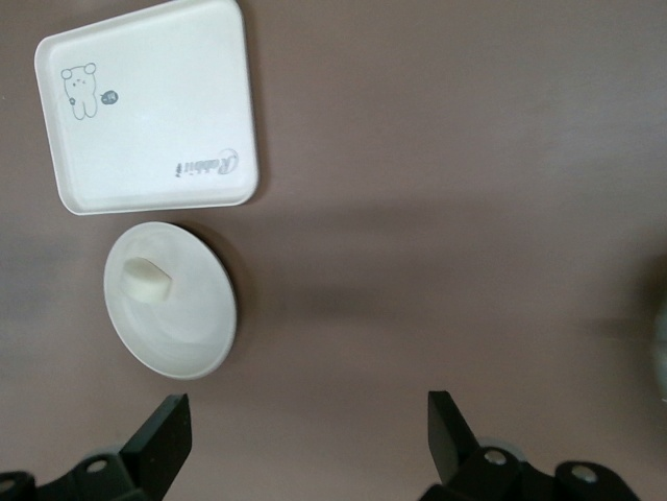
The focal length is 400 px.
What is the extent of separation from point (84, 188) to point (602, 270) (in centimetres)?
59.7

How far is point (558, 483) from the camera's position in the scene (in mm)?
96

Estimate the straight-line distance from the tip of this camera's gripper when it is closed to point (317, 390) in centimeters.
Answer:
31.9

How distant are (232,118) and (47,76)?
0.28m

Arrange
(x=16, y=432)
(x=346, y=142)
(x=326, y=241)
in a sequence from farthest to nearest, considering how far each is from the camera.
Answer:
(x=16, y=432)
(x=326, y=241)
(x=346, y=142)

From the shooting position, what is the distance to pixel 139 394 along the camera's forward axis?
1.874 ft

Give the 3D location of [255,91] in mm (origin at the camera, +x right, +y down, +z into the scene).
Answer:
(-84, -168, 420)

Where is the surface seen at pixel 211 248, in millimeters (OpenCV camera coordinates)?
(-148, -4, 479)

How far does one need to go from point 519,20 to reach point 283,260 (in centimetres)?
31.3

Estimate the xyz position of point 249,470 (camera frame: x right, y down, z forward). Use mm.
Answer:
(-113, 285, 525)

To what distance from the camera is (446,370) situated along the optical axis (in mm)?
409

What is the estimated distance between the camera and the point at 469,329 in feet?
1.29

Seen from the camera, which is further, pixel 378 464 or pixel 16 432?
pixel 16 432

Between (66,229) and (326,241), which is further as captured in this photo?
(66,229)

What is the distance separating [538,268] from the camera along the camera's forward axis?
36.1 cm

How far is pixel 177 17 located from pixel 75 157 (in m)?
0.23

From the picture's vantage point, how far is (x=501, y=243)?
368mm

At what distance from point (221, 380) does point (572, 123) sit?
47.2cm

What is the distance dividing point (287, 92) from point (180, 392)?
1.340 ft

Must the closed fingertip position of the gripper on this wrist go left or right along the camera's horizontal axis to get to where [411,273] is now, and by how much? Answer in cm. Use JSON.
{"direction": "right", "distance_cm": 8.5}

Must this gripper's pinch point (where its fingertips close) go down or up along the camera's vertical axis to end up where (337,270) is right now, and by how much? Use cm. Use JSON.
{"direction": "up", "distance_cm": 4.0}

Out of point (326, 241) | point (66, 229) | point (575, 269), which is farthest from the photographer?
point (66, 229)

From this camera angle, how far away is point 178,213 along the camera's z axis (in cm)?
48.4

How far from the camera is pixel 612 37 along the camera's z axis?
311mm

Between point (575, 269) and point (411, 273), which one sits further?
point (411, 273)

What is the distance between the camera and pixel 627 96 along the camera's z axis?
0.32m

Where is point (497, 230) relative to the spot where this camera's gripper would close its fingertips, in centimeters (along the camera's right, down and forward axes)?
(15.8, -8.0, 20.3)
